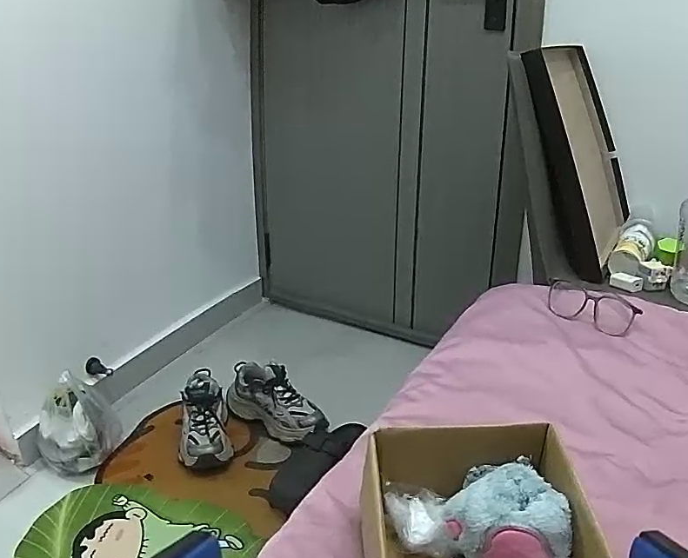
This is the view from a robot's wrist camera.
i need the depth for the spot at (426, 252)
Report lengths in centimeters. No need to be exact. Spell it out.
one hundred sixty-five centimetres
Please determine how far apart the spot at (462, 229) and the spot at (143, 43) are. Report lengths in centimeters. No need to be exact. Spell it out.
eighty-nine centimetres
From where this photo was taken, how far away is the spot at (462, 229) in centimeters? No need to be exact. Spell it out.
one hundred fifty-seven centimetres
Estimate how far from the lens the spot at (143, 43) is. Report lengths in centimeters. No need to be exact. Spell it out.
one hundred thirty-nine centimetres
How far away does the spot at (120, 124) sit from the point where this was shot in centimeters? No need to be exact. Spell it out.
one hundred forty centimetres
How long would a straight line from the spot at (142, 535) to the spot at (120, 124) be in centimeters? No need to be exact. Spell it out.
eighty-nine centimetres
